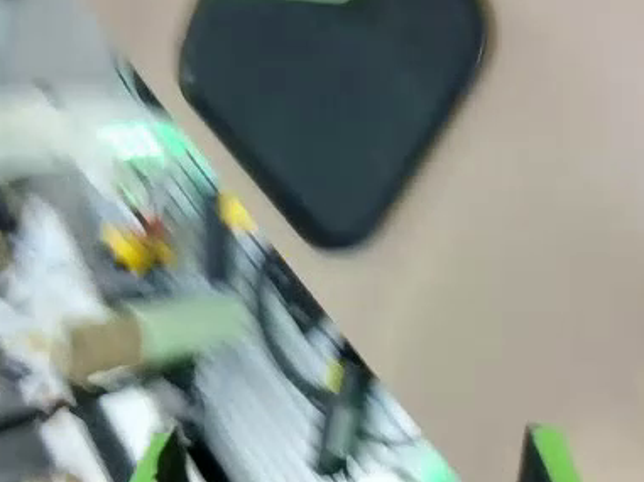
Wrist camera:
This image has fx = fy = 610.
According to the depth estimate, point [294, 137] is 54.5 centimetres from the camera.
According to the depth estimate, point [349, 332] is 52.8 centimetres from the camera.
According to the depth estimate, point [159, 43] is 69.5 centimetres from the camera.
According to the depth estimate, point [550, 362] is 39.9 centimetres from the camera.
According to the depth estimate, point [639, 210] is 34.4 centimetres from the camera.
